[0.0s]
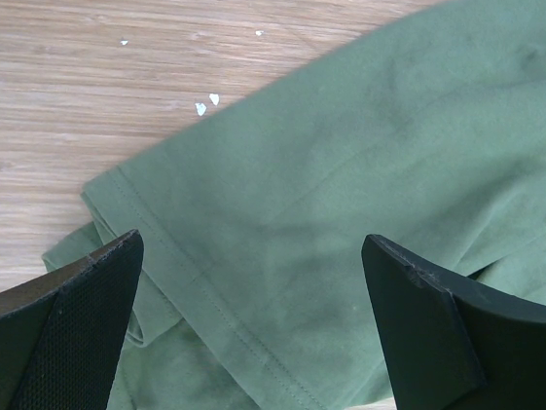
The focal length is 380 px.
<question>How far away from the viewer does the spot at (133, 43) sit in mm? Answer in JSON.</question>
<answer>{"value_mm": 221}</answer>
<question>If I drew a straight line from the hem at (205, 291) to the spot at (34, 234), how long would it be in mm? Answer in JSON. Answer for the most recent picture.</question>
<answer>{"value_mm": 98}</answer>
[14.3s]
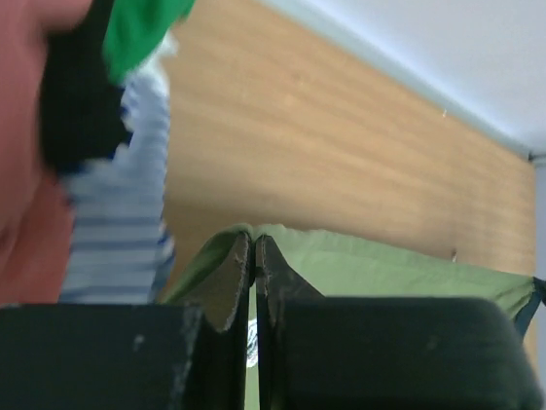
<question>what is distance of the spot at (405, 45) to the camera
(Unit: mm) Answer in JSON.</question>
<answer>{"value_mm": 406}</answer>
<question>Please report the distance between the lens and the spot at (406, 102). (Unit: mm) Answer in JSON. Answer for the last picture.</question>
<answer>{"value_mm": 444}</answer>
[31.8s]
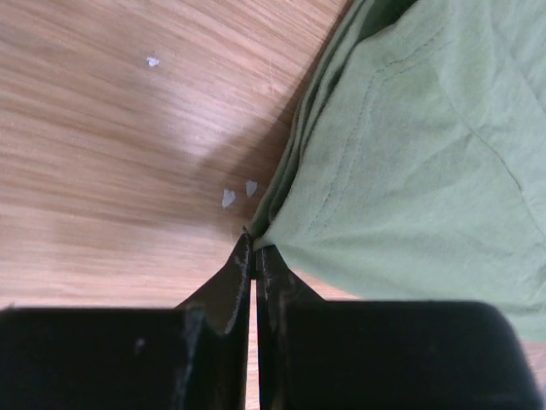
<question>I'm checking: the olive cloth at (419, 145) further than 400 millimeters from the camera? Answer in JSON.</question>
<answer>{"value": false}</answer>
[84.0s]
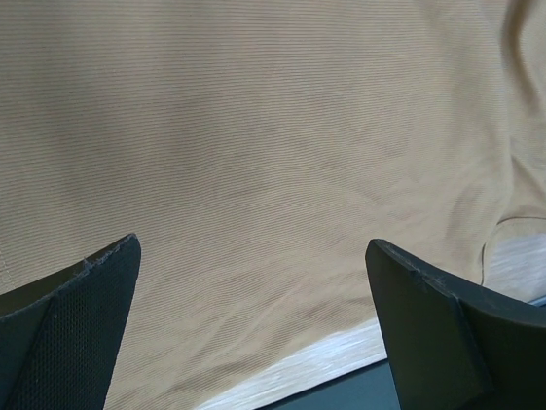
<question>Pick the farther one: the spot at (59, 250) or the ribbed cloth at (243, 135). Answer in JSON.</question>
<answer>{"value": "ribbed cloth at (243, 135)"}</answer>
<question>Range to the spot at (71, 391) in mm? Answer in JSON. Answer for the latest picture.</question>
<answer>{"value_mm": 92}</answer>
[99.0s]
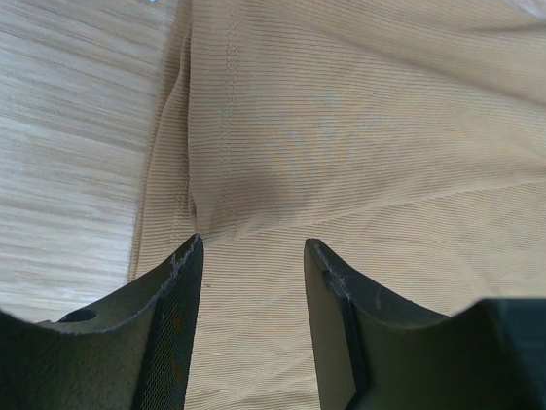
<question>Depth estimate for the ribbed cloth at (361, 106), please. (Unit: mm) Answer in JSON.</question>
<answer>{"value_mm": 177}</answer>
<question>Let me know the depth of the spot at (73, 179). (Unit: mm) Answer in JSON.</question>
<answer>{"value_mm": 148}</answer>
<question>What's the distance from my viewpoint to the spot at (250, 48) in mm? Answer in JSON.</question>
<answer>{"value_mm": 149}</answer>
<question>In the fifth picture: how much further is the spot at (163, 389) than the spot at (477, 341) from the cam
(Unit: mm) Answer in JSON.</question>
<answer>{"value_mm": 42}</answer>
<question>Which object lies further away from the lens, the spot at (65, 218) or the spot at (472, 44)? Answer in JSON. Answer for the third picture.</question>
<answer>{"value": "spot at (472, 44)"}</answer>
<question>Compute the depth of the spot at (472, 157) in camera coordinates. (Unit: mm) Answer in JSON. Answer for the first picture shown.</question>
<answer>{"value_mm": 249}</answer>
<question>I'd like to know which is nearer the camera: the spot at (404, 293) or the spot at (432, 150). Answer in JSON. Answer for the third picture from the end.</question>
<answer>{"value": "spot at (432, 150)"}</answer>
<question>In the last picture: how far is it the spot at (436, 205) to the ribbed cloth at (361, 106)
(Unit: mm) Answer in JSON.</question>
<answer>{"value_mm": 82}</answer>
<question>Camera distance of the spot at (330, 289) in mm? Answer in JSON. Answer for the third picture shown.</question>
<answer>{"value_mm": 206}</answer>
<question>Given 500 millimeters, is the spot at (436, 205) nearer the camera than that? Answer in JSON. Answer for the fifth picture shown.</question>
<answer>{"value": true}</answer>
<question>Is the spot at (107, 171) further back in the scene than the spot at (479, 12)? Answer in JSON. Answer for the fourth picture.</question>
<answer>{"value": false}</answer>
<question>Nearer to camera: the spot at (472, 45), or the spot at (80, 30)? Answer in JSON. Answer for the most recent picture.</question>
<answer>{"value": "spot at (80, 30)"}</answer>
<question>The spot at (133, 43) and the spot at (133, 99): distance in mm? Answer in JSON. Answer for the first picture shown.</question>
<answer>{"value_mm": 35}</answer>
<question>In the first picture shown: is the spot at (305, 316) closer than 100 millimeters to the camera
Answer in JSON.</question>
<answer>{"value": false}</answer>
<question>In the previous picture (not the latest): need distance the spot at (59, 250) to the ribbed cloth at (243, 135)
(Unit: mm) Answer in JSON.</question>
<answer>{"value_mm": 104}</answer>
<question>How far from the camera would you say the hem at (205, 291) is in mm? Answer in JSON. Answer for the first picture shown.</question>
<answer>{"value_mm": 217}</answer>
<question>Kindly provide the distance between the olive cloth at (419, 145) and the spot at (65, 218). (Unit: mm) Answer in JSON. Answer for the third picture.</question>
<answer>{"value_mm": 151}</answer>
